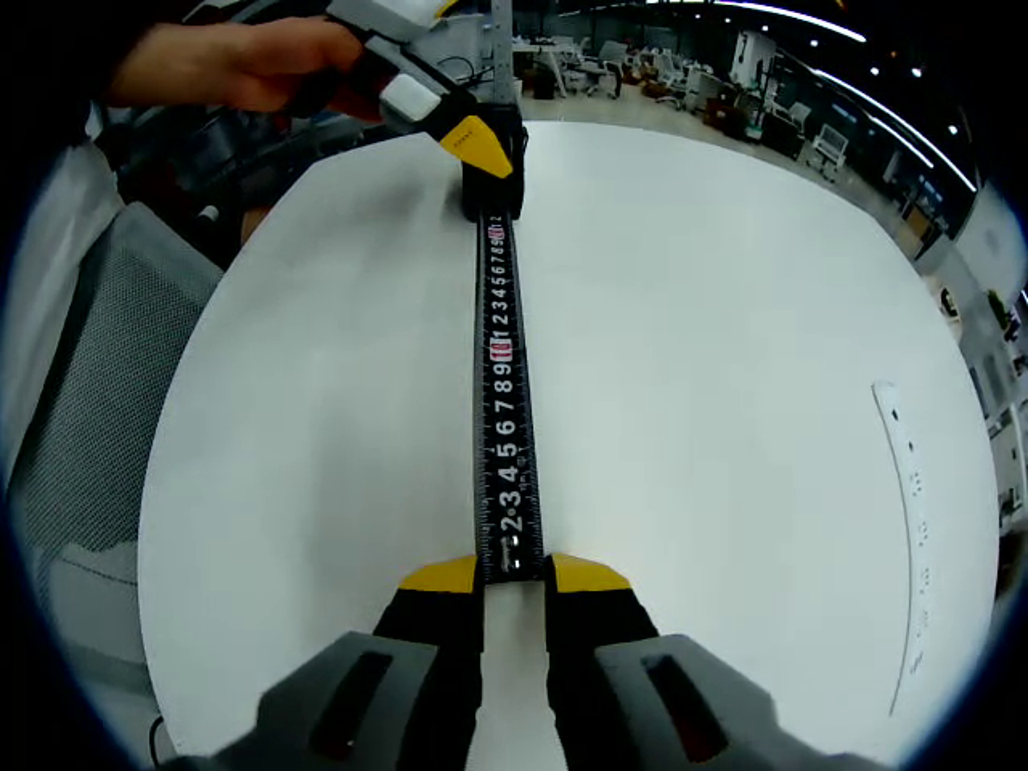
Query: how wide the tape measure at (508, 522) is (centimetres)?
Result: Approx. 2.4 centimetres.
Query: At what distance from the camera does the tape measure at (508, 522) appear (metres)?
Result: Approx. 0.116 metres.
